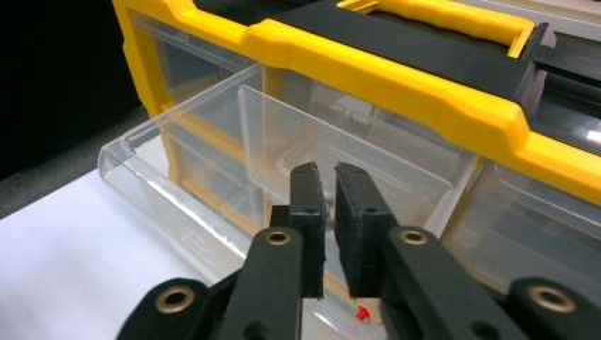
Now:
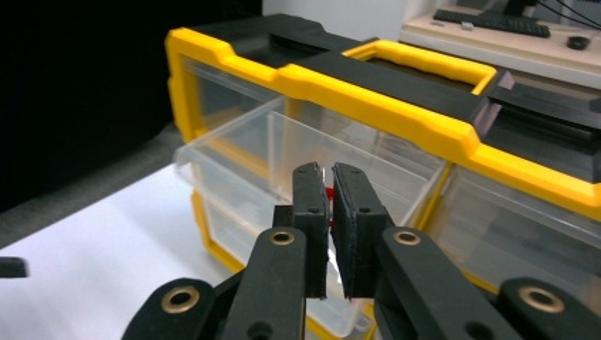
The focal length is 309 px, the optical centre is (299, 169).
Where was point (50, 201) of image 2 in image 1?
[36, 175]
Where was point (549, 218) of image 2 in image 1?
out of view
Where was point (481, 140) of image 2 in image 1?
[530, 127]
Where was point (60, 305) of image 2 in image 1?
[31, 300]
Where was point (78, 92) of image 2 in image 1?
[51, 57]
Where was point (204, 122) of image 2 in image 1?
[171, 95]
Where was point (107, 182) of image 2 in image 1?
[94, 153]
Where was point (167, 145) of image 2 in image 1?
hidden
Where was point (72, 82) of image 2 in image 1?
[43, 46]
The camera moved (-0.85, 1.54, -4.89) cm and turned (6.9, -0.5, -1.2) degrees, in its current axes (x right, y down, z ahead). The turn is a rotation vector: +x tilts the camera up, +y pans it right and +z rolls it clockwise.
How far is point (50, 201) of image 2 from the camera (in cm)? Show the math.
Same point in image 1: (36, 175)
Lens distortion: small
Without the rotation = (36, 175) rotated by (-6.9, 0.5, 1.2) degrees = (38, 207)
Shift in x = 38 − 50 = -12 px
Pixels from centre = 38 − 299 = -261 px
Depth = (focal length × move right − pixels from centre × move ahead) ÷ shift = (309 × (-0.85) − (-261) × (-4.89)) ÷ (-12) = (-262.65 − 1276.29) ÷ (-12) = -1538.94 ÷ (-12) = 128.2 cm
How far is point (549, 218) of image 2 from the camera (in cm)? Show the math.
Same point in image 1: out of view, so can't triangulate
Depth ≈ 15.2 cm
